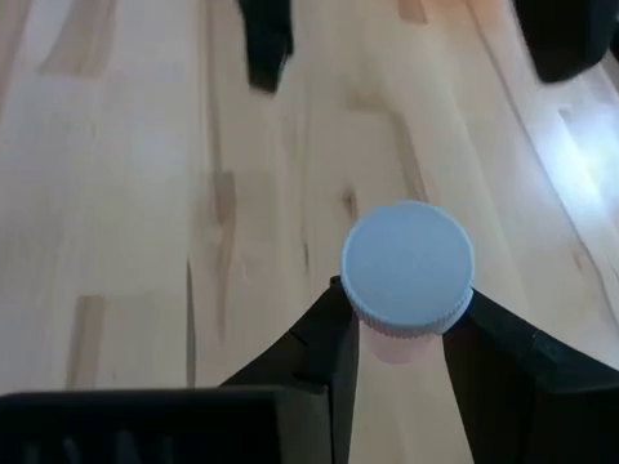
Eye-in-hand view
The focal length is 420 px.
<question>Estimate the distance from the camera to the white cap located at (408, 268). (Unit: centimetres) Round it.</question>
<answer>8 centimetres</answer>
